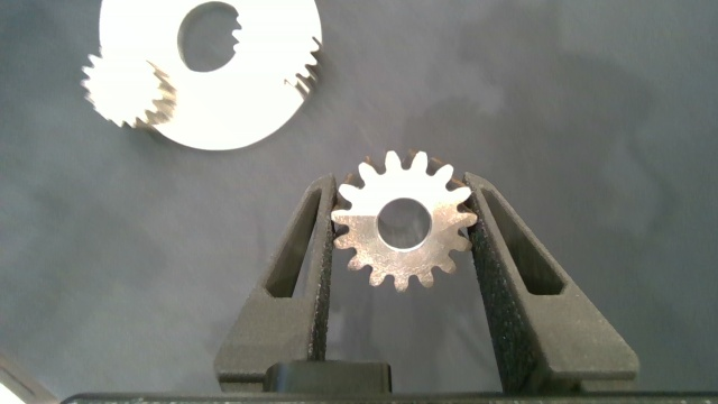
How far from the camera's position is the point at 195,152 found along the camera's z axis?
246 mm

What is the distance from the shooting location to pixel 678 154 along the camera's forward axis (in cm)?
22.8

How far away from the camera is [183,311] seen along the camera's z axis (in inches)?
9.96

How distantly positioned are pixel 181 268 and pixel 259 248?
58mm

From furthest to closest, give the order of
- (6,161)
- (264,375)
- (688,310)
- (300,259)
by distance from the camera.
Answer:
(6,161), (688,310), (300,259), (264,375)

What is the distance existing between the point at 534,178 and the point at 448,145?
59 millimetres

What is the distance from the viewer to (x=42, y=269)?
257 millimetres

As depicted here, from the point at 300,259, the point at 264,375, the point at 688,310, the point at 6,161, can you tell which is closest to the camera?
the point at 264,375

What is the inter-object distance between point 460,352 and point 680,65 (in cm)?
22.9

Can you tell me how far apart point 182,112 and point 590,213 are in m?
0.272

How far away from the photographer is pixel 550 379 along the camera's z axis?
0.206 feet

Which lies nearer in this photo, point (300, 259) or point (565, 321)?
point (565, 321)

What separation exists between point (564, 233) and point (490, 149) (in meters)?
0.073

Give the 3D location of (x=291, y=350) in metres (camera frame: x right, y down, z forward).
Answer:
(-0.013, 0.027, 0.066)

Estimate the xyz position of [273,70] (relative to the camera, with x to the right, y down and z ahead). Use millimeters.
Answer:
(-53, -78, 214)

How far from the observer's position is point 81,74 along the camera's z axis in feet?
0.810

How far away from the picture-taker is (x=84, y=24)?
24.5cm

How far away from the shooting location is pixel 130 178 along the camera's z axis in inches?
9.83

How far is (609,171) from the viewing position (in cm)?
23.0

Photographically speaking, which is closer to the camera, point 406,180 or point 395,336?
point 406,180

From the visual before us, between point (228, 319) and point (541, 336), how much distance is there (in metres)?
0.231

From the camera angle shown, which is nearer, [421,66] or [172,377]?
[421,66]

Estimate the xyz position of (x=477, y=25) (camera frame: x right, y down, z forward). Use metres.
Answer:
(0.072, -0.113, 0.230)
